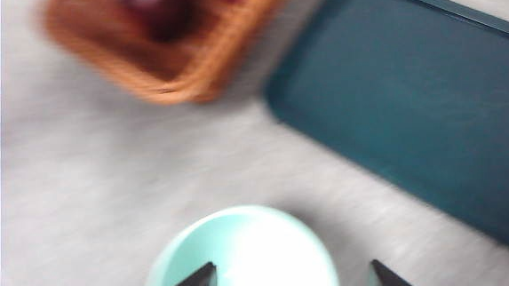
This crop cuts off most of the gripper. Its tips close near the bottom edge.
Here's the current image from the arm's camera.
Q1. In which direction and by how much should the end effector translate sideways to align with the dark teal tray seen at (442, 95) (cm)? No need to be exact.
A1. 12 right

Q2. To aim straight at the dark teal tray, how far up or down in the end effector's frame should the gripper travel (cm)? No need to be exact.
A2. 2 up

